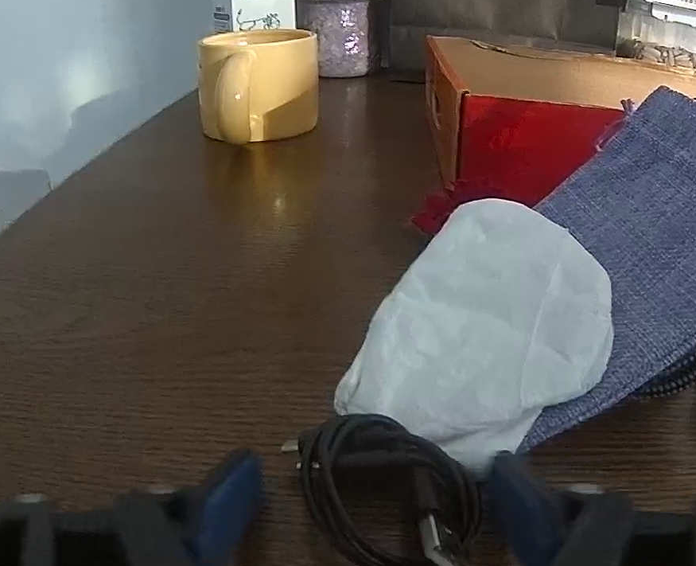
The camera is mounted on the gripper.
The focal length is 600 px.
the white pouch near x=483, y=328 z distance from camera (inches): 7.4
farther of the surface at x=211, y=64 and the brown table near x=102, y=304: surface at x=211, y=64
extra depth of the yellow mug near x=262, y=84 over the purple burlap bag near x=674, y=201 (inches): 8.8
measured depth of the surface at x=666, y=536 (inches): 3.3
